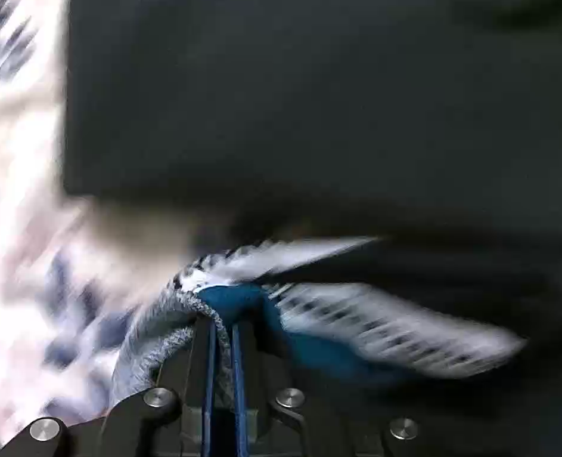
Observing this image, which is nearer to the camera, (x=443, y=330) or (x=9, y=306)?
(x=443, y=330)

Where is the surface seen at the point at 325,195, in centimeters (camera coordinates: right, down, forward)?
(1.5, -1.1, 12.0)

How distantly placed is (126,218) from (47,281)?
0.211 feet

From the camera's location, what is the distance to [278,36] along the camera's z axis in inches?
4.55

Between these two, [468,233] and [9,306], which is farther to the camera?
[9,306]

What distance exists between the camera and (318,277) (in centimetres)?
12.3

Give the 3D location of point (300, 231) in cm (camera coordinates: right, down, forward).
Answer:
(0.7, 0.1, 12.8)

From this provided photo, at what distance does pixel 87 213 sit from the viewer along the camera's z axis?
180 millimetres

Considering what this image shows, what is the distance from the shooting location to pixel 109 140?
0.138 metres

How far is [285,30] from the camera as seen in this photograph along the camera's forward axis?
0.115 metres

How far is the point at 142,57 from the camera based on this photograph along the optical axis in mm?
127

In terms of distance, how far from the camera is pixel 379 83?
11.1cm

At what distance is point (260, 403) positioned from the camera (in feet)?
0.243

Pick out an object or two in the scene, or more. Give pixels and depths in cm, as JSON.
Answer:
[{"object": "black garment", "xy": [345, 34], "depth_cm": 11.2}]

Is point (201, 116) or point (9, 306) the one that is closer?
point (201, 116)

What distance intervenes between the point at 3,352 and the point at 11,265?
0.060 metres

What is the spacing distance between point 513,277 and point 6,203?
0.855 feet

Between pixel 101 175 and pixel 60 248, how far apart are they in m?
0.067
